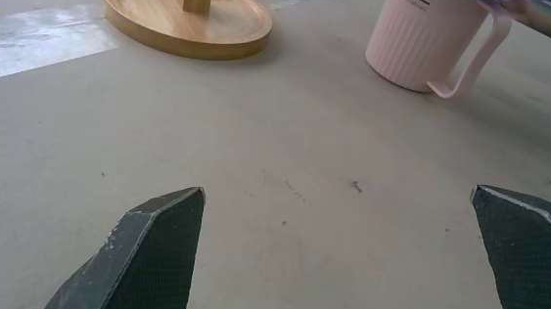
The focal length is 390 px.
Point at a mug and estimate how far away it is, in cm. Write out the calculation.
Location: (427, 25)
Opposite edges: (380, 14), (485, 61)
Size in pixels = sqrt((485 - 380)^2 + (61 - 14)^2) = 115 px
Real size ≈ 8.8 cm
Distance from the camera = focal length * real size / size in pixels = 390 * 8.8 / 115 = 29.8 cm
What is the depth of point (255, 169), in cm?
20.0
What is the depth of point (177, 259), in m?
0.081
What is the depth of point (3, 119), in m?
0.172
